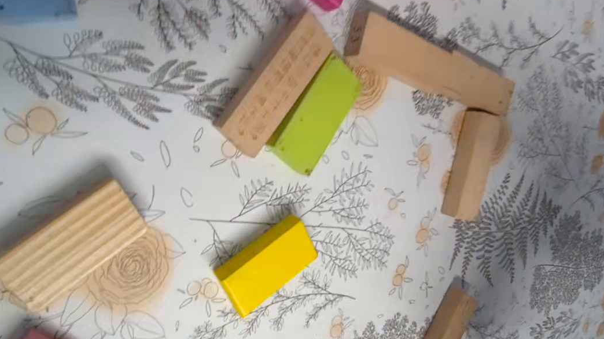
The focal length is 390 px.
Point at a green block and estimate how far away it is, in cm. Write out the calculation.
Position in the image: (315, 114)
Endpoints: (285, 163), (350, 70)
Apparent size = sqrt((350 - 285)^2 + (163 - 70)^2) = 113 px
Real size: about 6.3 cm
Depth = focal length * real size / apparent size = 390 * 6.3 / 113 = 21.7 cm
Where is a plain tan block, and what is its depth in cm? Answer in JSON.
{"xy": [273, 84], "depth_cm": 20.2}
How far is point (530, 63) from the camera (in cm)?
31.7
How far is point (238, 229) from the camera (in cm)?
22.5
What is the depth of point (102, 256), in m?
0.180
